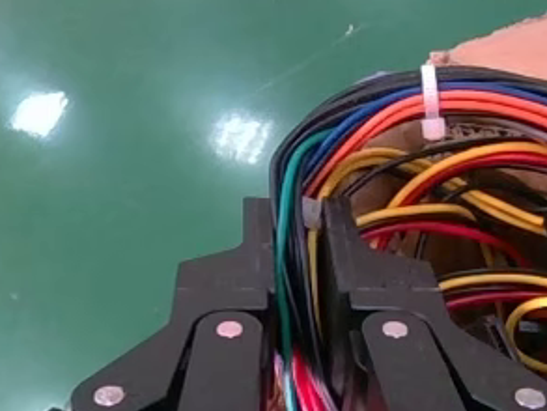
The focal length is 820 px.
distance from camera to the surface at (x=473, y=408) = 0.108 m
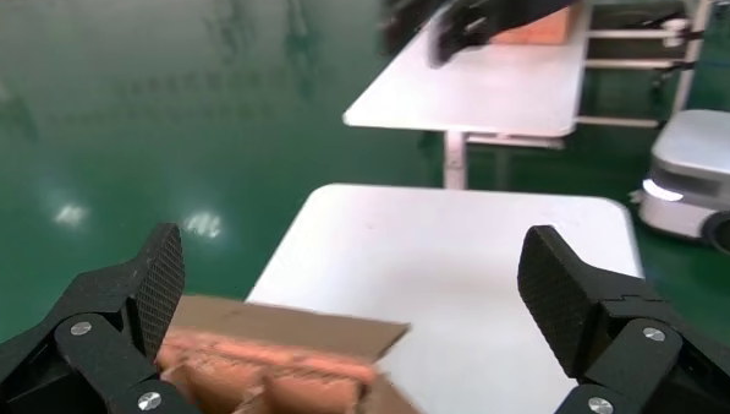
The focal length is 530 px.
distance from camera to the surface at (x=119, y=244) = 2.192 m
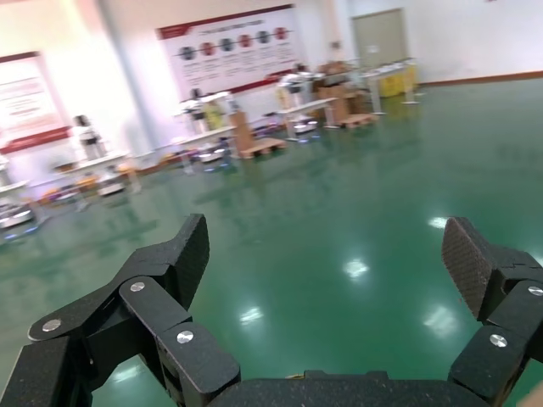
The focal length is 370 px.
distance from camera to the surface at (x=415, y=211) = 2.935 m
